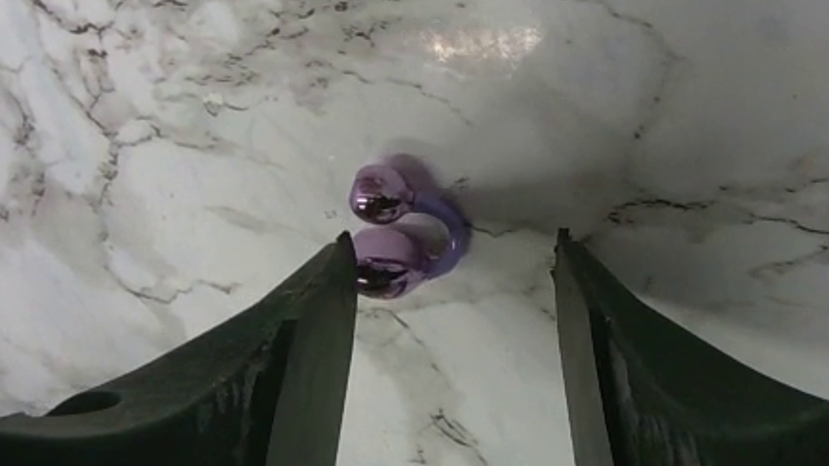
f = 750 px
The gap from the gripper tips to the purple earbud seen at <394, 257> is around 13 mm.
